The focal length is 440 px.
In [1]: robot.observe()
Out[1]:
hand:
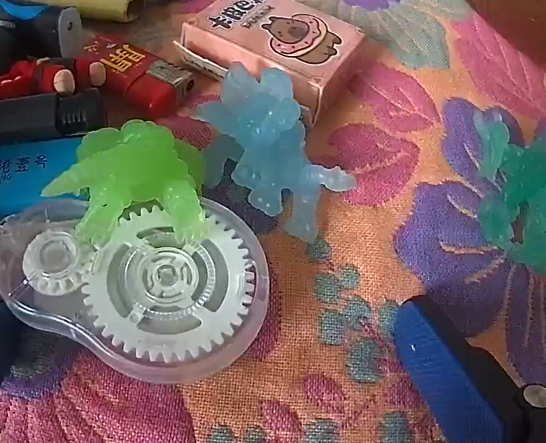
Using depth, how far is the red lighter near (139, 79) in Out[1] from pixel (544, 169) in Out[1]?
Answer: 14.0 centimetres
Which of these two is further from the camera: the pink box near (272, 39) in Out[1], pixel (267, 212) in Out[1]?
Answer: The pink box near (272, 39) in Out[1]
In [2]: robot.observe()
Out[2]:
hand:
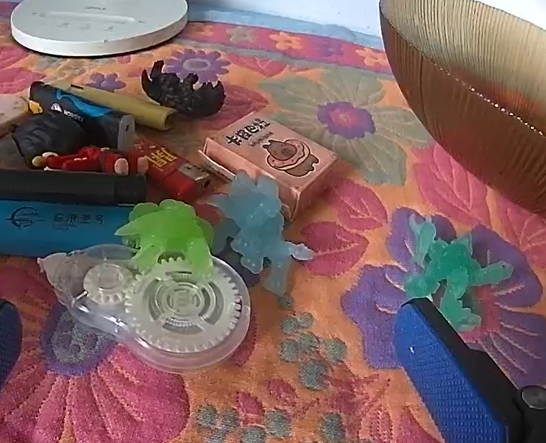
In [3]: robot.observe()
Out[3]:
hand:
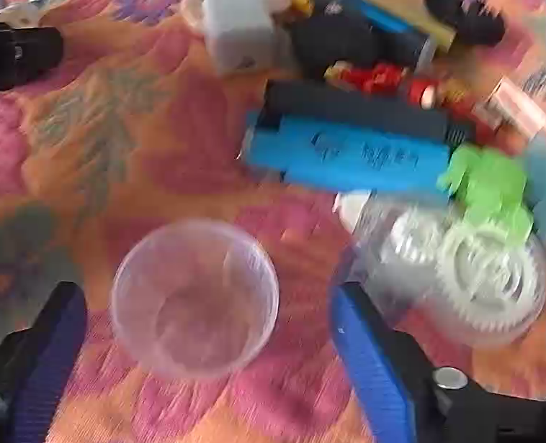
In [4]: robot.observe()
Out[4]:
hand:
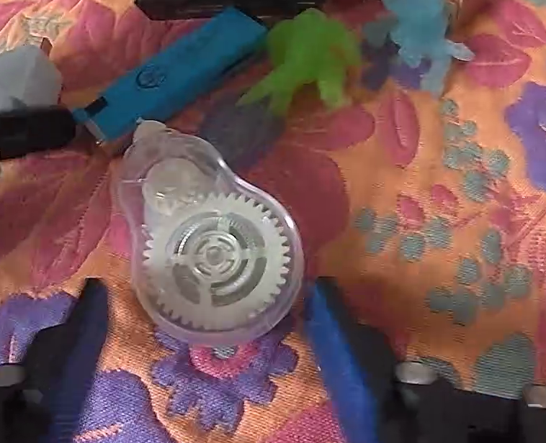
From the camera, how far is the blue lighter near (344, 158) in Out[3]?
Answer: 15.5 centimetres
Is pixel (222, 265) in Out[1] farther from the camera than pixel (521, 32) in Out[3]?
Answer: No
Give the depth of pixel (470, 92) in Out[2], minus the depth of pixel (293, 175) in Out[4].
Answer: 3.9 centimetres
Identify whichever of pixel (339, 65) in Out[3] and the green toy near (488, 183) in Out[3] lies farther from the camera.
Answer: Pixel (339, 65) in Out[3]
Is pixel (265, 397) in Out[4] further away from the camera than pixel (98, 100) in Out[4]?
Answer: No
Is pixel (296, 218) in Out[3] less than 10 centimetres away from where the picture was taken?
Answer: No
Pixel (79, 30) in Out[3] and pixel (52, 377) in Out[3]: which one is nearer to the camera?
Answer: Pixel (52, 377) in Out[3]
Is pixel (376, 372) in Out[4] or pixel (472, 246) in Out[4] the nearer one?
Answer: Pixel (376, 372) in Out[4]
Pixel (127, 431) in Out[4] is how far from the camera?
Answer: 11.2 centimetres
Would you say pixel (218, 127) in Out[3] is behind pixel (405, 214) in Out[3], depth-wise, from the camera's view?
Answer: Yes
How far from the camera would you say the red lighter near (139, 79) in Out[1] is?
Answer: 13.6 centimetres
